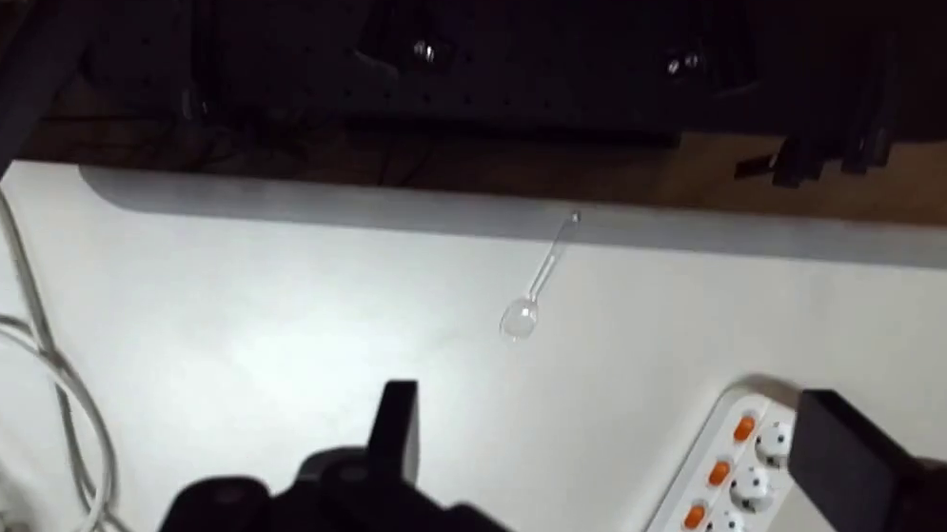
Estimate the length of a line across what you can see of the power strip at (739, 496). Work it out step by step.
True size ≈ 8.4 cm
Edge pixels: (681, 465), (774, 516)
Size in pixels = √((774 - 681)² + (516 - 465)²) = 106 px
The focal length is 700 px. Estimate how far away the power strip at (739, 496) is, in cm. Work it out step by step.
Distance from the camera = focal length · true size / size in pixels = 700 · 8.4 / 106 = 55.5 cm
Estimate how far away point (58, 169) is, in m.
0.57
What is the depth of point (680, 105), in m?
0.53
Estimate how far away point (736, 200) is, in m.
1.24
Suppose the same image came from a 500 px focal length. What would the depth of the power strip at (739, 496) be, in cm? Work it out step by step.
Distance from the camera = focal length · true size / size in pixels = 500 · 8.4 / 106 = 39.6 cm
